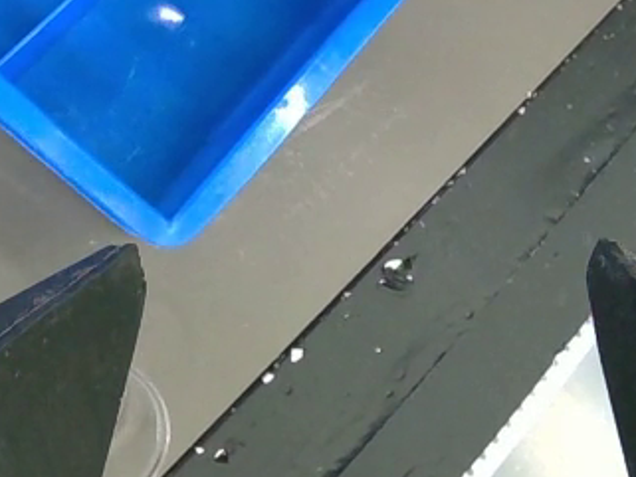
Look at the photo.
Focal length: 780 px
> Seen from the camera, which is farther off, pixel (343, 139) or pixel (0, 361)?
Pixel (343, 139) is further.
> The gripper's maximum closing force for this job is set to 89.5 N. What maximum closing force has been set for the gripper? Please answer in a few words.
89.5 N
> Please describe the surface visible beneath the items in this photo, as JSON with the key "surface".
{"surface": "a smooth, greyish-brown flat surface with light scuff marks"}
> Can you tell how far the black base rail at (506, 262) is from the camera? [centimetres] Round it.
The depth is 43 centimetres.
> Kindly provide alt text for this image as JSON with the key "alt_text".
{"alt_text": "View between two dark gripper fingers of a blue plastic container and a dark diagonal strip scattered with small white fragments"}
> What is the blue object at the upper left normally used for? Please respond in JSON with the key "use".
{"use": "holding or organising small items"}
